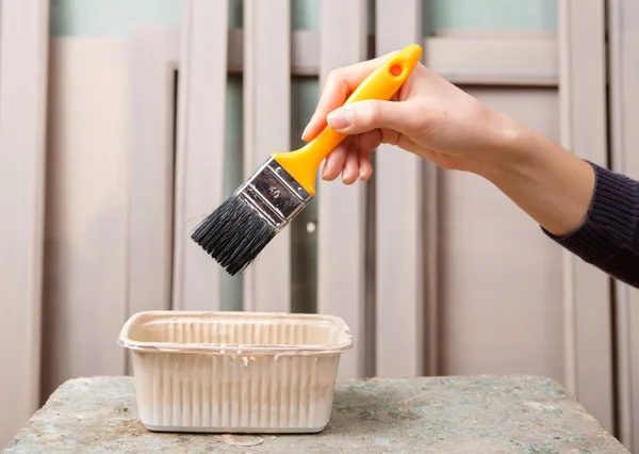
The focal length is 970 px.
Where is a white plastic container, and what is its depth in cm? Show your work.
Position in the image: (235, 371)
Edge pixels: (133, 367), (336, 371)
Span in pixels = sqrt((336 - 133)**2 + (371 - 367)**2) = 203 px
Real span ~ 14.7 cm
Distance from the camera = focal length * real span / span in pixels = 970 * 14.7 / 203 = 70.2 cm
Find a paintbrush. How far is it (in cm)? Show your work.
Position in the image: (287, 181)
Edge pixels: (212, 256), (419, 47)
Span in pixels = sqrt((419 - 212)**2 + (256 - 47)**2) = 294 px
Real span ~ 21.9 cm
Distance from the camera = focal length * real span / span in pixels = 970 * 21.9 / 294 = 72.3 cm
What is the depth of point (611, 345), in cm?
99.1
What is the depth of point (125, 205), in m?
0.99
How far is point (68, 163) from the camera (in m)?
0.99
